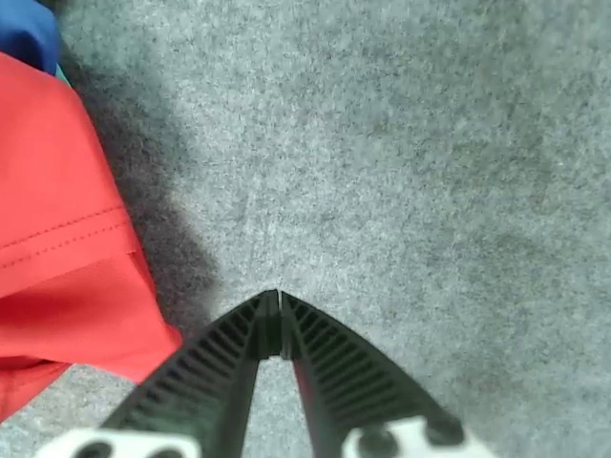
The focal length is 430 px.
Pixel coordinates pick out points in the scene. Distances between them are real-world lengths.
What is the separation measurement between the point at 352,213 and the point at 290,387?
0.107m

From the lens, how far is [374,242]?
221 millimetres

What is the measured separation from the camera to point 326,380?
0.094 m

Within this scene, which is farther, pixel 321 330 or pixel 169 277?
pixel 169 277

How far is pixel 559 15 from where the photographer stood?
0.190 m

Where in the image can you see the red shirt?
[57, 219]

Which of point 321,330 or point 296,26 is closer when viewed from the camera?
point 321,330

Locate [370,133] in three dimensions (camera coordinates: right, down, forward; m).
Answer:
(0.032, -0.046, 0.204)

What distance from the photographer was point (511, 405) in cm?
25.3

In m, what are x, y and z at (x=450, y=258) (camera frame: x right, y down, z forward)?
(0.076, 0.015, 0.224)

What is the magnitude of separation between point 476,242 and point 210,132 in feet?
0.473

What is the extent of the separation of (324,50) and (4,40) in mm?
122

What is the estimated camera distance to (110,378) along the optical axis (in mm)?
243

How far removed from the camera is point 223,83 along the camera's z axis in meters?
0.196

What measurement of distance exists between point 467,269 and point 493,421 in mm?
101

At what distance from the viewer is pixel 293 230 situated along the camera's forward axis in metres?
0.218

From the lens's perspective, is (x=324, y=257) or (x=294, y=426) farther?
(x=294, y=426)

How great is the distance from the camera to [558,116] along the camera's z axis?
0.203 meters
